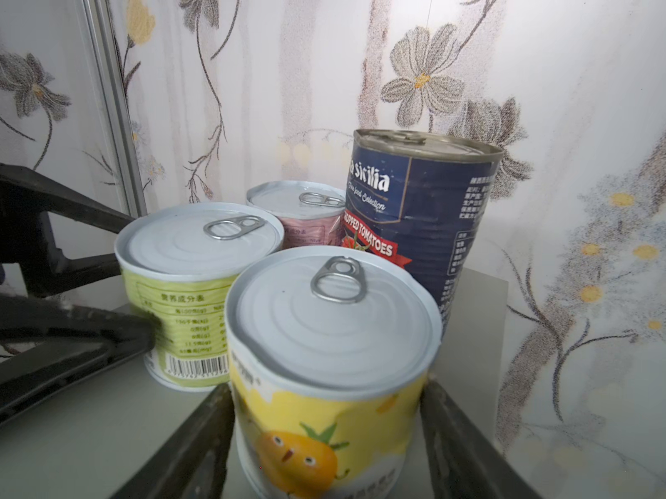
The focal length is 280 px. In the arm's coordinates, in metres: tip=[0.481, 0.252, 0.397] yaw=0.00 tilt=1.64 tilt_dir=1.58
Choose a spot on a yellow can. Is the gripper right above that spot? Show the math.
Yellow can: pixel (331, 328)
Where the gripper would land: (323, 400)
Gap right in the picture ≈ 0.000 m
Gap up in the picture ≈ 0.005 m
Picture right, in the arm's axes = (cos(yaw), sin(yaw)) = (cos(0.00), sin(0.00)) = (1.000, 0.000)
Picture up, in the arm's axes = (-sin(yaw), cos(yaw)) = (0.000, 1.000)
Move = gap right · picture right + gap up · picture up = 0.000 · (1.000, 0.000) + 0.005 · (0.000, 1.000) = (0.000, 0.005) m
Goal = tip + move = (0.481, 0.252) + (0.000, 0.005) = (0.481, 0.257) m
Length of the move = √(0.000² + 0.005²) = 0.005 m
Lined up (within 0.02 m)? 0.005 < 0.02, so yes
